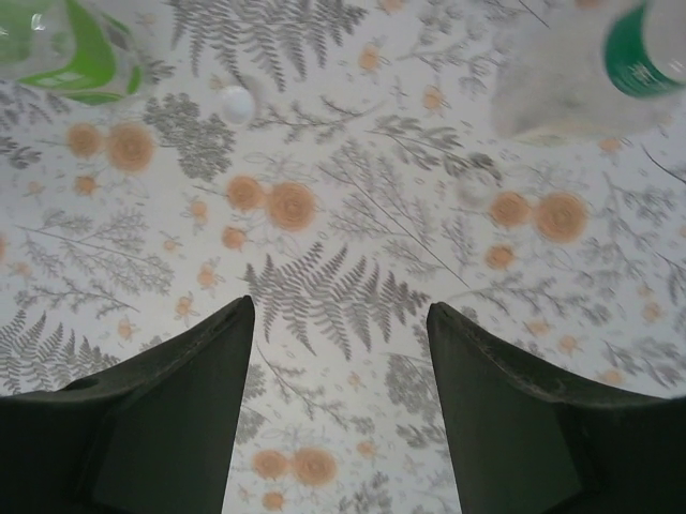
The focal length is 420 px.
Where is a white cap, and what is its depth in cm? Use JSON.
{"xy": [236, 102], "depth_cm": 34.2}
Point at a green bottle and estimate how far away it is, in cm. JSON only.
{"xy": [75, 49], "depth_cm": 25.5}
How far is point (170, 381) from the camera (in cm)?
8.0
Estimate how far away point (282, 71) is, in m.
0.335
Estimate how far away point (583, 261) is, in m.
0.335
